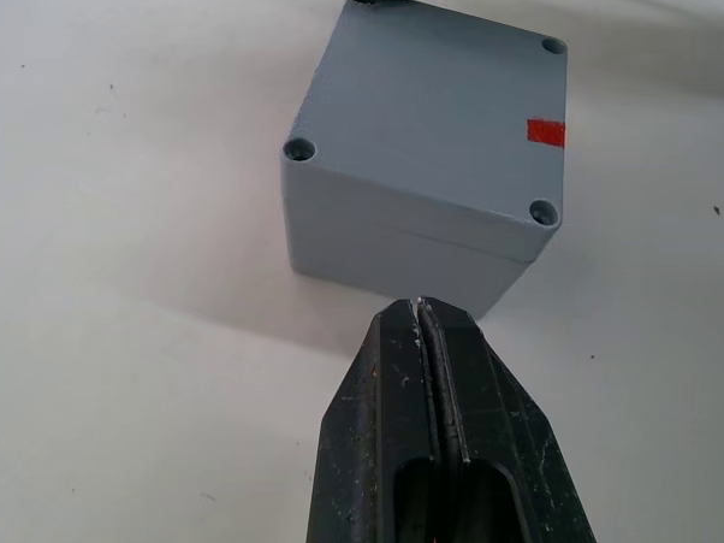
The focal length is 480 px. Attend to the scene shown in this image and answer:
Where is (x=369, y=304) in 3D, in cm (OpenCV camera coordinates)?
(0.3, 1.1, 15.9)

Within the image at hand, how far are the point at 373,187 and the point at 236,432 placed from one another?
0.080m

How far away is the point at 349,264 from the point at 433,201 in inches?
1.66

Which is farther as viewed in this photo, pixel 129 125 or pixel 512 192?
pixel 129 125

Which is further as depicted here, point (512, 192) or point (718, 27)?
point (718, 27)

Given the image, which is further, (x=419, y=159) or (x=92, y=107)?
(x=92, y=107)

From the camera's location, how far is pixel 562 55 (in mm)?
146

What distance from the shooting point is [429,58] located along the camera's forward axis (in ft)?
0.453

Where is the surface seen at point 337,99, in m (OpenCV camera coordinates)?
(-0.006, -0.045, 0.126)

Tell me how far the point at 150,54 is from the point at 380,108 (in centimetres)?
13.2

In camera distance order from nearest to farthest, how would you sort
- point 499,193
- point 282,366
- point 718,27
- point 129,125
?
point 499,193, point 282,366, point 129,125, point 718,27

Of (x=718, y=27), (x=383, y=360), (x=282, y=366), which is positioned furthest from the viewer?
(x=718, y=27)

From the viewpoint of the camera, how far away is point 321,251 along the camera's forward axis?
14.4 centimetres

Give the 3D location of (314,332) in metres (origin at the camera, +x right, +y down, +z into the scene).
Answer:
(-0.015, 0.020, 0.153)

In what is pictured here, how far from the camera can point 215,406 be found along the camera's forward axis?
14.0 cm

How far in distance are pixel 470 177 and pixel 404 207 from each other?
0.059ft

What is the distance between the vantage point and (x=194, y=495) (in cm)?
12.8

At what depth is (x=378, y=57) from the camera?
0.445ft

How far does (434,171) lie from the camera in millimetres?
117

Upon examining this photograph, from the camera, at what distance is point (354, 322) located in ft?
0.511

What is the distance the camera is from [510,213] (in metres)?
0.114

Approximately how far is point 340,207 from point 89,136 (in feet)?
0.387

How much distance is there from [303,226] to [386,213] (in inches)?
1.05
